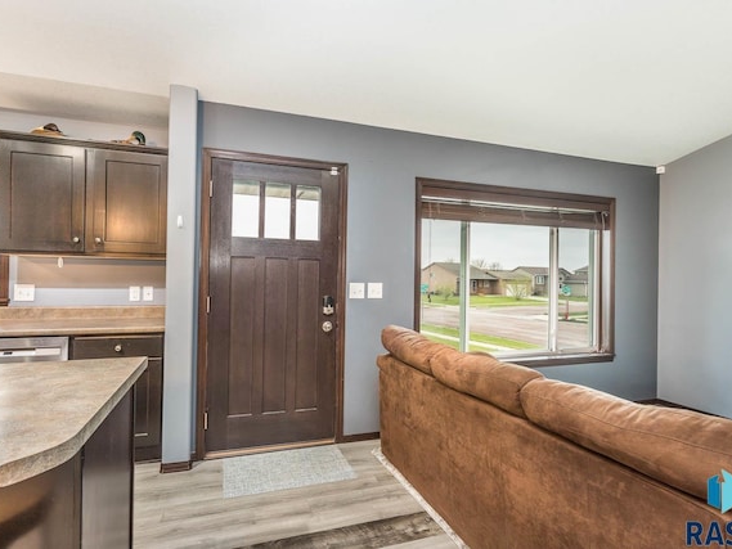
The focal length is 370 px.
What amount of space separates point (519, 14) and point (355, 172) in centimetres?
146

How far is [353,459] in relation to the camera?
2687 mm

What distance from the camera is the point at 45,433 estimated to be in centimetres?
79

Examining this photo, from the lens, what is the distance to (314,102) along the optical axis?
2714 millimetres

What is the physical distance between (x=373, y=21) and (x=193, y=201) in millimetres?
1585

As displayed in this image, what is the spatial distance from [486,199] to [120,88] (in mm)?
3045

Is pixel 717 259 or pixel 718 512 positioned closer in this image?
pixel 718 512

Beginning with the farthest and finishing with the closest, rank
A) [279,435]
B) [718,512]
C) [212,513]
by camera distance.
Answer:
[279,435] > [212,513] > [718,512]

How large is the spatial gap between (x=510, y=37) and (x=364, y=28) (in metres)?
0.87

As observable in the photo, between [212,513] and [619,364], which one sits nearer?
[212,513]

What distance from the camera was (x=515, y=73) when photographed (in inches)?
101

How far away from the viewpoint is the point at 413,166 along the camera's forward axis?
324cm

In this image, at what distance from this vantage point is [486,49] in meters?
2.31

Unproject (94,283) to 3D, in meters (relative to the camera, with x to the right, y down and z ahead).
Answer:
(-2.19, 0.07, 2.93)

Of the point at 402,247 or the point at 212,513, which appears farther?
the point at 402,247

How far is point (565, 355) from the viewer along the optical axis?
12.7ft

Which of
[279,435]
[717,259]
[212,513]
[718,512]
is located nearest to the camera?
[718,512]

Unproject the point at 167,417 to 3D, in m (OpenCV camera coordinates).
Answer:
(-1.34, 0.96, 2.46)

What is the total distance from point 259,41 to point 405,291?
2064 millimetres

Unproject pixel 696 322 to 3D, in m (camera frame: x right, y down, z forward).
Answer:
(3.23, 0.47, 3.77)

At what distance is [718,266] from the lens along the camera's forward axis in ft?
11.8

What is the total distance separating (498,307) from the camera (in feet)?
12.7

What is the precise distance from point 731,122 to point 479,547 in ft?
13.1
